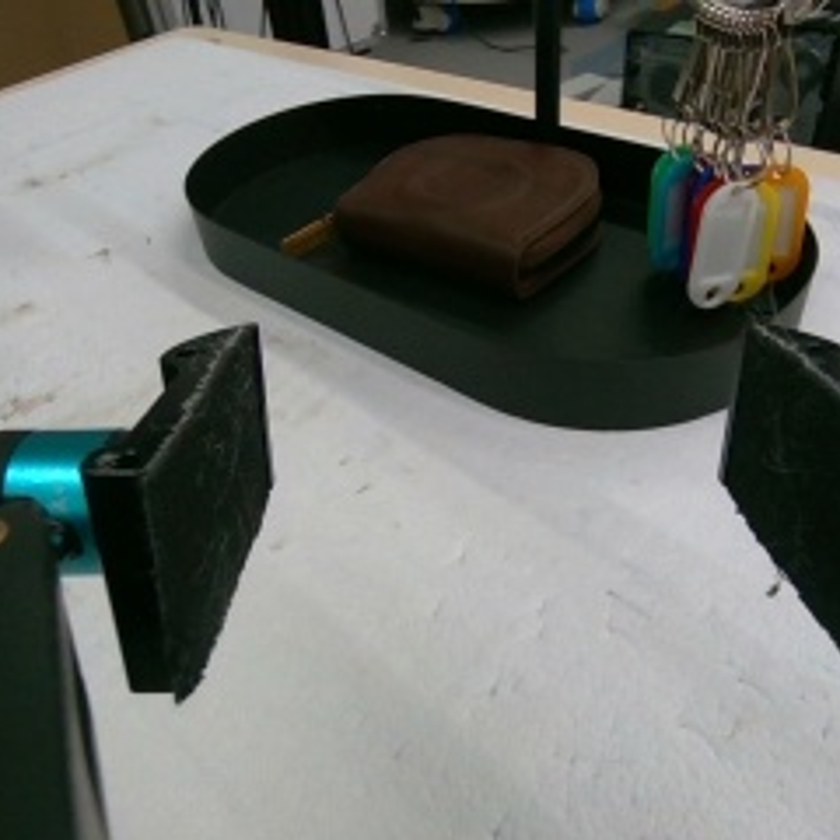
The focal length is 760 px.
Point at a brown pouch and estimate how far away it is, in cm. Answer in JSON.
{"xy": [477, 204], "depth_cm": 31.8}
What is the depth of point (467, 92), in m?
0.507
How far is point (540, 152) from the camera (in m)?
0.346
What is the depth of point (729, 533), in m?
0.218
